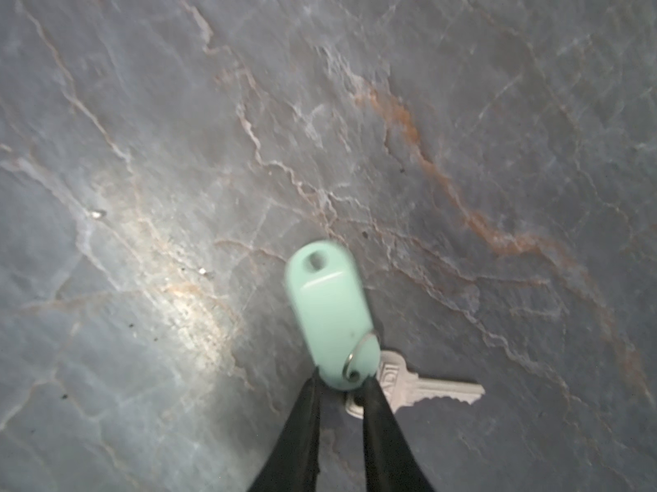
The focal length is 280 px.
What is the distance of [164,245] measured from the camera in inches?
3.49

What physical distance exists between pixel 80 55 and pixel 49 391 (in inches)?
3.71

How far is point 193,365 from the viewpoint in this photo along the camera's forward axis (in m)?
0.094

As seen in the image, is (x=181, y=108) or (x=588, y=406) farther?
(x=588, y=406)

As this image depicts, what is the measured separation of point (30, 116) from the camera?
8.1 cm

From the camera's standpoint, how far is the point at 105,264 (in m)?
0.088

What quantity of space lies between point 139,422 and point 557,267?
158 mm

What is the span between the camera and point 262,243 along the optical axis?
9.2 cm

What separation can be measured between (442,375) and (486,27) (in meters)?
0.119

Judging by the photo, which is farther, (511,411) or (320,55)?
(511,411)

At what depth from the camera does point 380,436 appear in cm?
6.8

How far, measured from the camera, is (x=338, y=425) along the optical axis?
10.2cm

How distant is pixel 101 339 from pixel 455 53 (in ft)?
0.476

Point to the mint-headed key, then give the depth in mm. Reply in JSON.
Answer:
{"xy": [329, 315], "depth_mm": 88}

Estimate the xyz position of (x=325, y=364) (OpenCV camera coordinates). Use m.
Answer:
(-0.001, 0.036, 0.092)

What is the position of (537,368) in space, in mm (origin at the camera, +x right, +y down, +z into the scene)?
(84, 46, 108)

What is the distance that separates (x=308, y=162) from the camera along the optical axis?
9.0 centimetres
